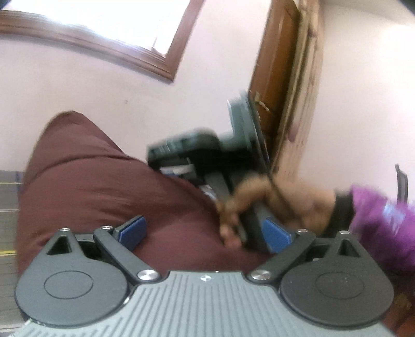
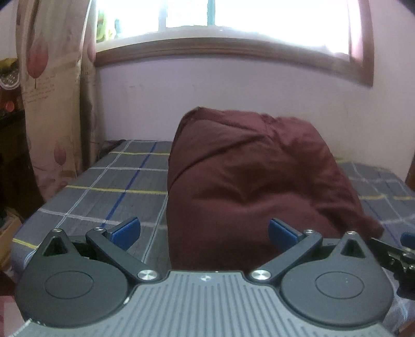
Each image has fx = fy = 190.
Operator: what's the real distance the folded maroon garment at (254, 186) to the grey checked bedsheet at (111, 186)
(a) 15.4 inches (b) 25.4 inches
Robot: a
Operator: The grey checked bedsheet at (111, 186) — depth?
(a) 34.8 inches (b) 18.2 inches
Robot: b
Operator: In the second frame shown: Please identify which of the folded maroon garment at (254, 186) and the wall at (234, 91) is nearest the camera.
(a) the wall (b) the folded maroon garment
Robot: b
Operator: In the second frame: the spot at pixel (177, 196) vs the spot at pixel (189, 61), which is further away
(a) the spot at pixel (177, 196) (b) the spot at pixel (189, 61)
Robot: b
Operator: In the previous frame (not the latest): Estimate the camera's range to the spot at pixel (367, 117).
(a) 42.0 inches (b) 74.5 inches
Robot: a
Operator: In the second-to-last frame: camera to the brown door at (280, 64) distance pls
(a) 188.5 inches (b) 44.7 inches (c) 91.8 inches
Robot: b
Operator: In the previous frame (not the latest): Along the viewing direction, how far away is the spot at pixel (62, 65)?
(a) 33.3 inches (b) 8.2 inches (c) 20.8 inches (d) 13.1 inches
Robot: d
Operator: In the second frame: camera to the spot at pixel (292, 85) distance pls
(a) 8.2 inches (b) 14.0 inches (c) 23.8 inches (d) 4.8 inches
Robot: c
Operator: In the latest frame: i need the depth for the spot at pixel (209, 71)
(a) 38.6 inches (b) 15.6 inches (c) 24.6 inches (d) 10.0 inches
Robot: c
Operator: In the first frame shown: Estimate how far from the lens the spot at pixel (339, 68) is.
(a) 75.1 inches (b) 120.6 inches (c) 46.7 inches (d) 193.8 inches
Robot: c
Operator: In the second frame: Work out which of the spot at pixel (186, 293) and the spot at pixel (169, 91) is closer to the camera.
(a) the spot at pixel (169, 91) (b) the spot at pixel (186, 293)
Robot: b
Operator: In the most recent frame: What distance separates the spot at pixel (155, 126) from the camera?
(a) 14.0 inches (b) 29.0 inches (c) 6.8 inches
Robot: b
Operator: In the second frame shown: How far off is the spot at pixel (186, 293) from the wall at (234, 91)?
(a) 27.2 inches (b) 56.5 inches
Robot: a
